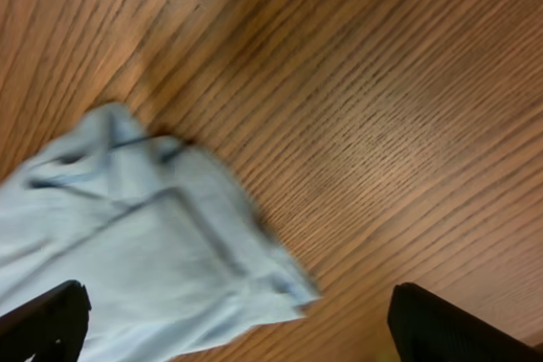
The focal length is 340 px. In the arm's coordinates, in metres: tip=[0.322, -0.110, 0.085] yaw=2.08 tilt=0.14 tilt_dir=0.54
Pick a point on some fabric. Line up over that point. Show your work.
Fabric: pixel (121, 212)
Spot straight below the gripper: (238, 146)
Error right in the picture ≈ -0.068 m
Error up in the picture ≈ -0.043 m
Picture right, in the arm's axes = (cos(yaw), sin(yaw)) = (cos(2.08), sin(2.08)) = (-0.487, 0.873)
Picture up, in the arm's axes = (-sin(yaw), cos(yaw)) = (-0.873, -0.487)
Move = error right × picture right + error up × picture up = -0.068 × (-0.487, 0.873) + (-0.043) × (-0.873, -0.487) = (0.071, -0.038) m
Target = tip + move = (0.322, -0.110) + (0.071, -0.038) = (0.393, -0.148) m
Distance to move = √(0.071² + (-0.038)²) = 0.081 m
Already lined up (within 0.02 m)? 0.081 ≥ 0.02, so no
